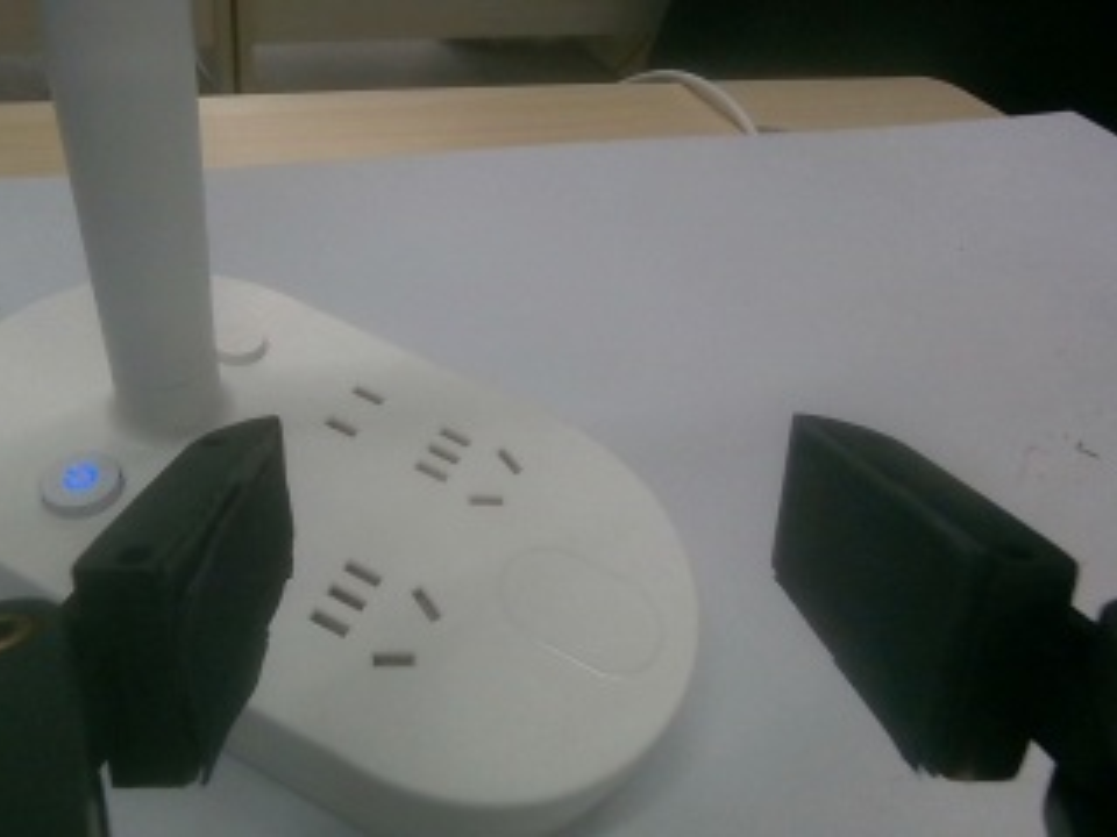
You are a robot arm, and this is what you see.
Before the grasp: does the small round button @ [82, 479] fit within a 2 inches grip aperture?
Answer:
yes
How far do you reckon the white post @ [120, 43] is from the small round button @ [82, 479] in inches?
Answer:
3 inches
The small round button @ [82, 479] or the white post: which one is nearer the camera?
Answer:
the white post
